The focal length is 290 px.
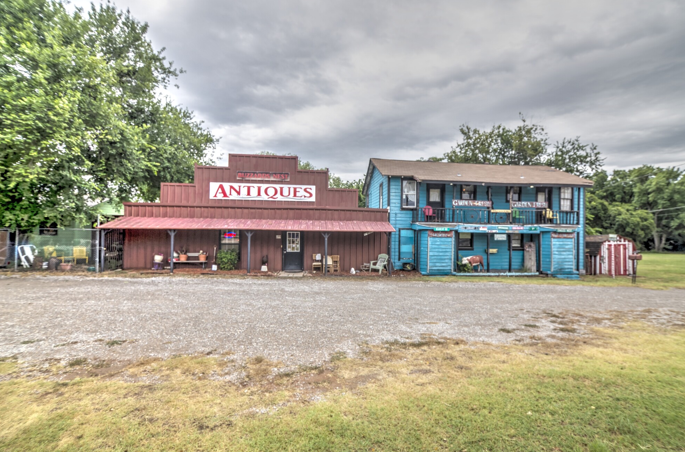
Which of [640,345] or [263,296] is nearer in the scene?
[640,345]

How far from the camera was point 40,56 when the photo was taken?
1417cm

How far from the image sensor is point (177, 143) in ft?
80.5

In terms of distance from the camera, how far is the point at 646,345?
19.1 feet

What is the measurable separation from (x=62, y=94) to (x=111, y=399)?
17.5 meters

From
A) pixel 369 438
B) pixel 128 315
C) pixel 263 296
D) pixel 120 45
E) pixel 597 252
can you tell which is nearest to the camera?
pixel 369 438

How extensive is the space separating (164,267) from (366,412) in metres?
16.6

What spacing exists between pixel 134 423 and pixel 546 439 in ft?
14.5

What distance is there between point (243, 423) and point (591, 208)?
47.0 meters

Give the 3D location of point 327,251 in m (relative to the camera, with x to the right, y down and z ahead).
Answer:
(-0.86, 1.44, 16.69)

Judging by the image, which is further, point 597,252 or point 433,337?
point 597,252

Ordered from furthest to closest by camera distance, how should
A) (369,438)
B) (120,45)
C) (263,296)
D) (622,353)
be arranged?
(120,45) > (263,296) > (622,353) > (369,438)

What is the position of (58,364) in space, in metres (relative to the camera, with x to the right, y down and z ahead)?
(-4.59, 2.24, 4.86)

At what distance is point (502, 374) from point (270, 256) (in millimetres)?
14406

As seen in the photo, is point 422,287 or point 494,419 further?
point 422,287

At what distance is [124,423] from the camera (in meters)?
3.31

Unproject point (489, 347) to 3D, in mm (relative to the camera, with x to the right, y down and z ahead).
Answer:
(2876, 2364, 5714)

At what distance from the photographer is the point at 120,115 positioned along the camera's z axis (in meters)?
19.2

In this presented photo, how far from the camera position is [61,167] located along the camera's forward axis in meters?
16.1

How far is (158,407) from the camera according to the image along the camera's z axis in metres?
3.64

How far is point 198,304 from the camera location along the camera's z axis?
29.5ft

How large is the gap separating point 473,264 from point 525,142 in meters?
22.3

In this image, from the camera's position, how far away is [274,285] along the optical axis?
12.6 meters
